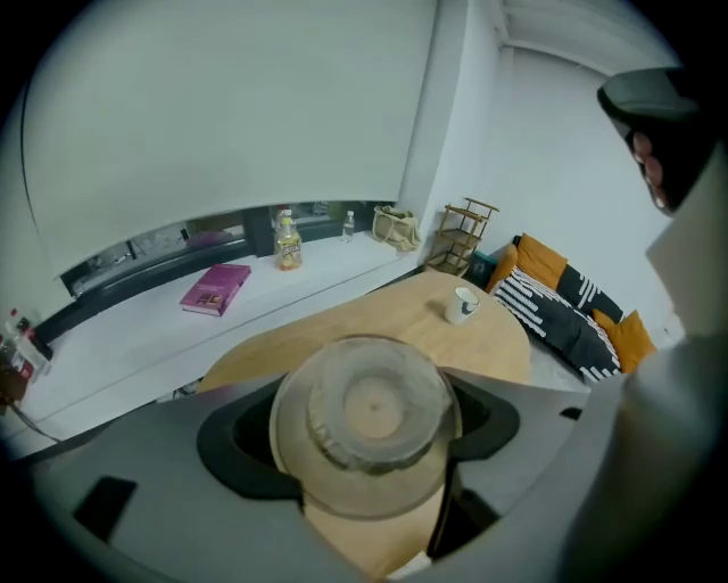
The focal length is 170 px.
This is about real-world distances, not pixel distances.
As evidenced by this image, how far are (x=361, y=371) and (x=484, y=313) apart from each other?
0.640m

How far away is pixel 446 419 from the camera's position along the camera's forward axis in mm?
70

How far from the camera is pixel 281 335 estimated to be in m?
0.359

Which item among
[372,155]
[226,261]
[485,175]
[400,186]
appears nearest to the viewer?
[226,261]

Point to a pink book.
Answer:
[217,288]

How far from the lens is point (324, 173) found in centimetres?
64.7

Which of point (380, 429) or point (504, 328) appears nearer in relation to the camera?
point (380, 429)

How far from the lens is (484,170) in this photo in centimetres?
135.0

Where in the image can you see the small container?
(370,425)

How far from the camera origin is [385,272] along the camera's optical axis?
1112mm

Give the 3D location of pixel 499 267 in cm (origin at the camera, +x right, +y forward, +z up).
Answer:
(115.2, 122.7, 19.4)

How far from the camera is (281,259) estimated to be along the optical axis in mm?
619

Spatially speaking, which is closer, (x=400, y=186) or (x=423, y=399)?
(x=423, y=399)

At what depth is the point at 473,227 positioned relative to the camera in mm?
1107

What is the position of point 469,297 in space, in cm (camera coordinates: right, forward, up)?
(30.5, 45.2, -2.3)

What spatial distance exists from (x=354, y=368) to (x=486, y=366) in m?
0.463

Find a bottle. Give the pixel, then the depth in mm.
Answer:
[287, 243], 586 mm

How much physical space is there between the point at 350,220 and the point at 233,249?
603 millimetres

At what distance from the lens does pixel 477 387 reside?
7.1 centimetres

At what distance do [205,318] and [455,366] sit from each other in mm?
708
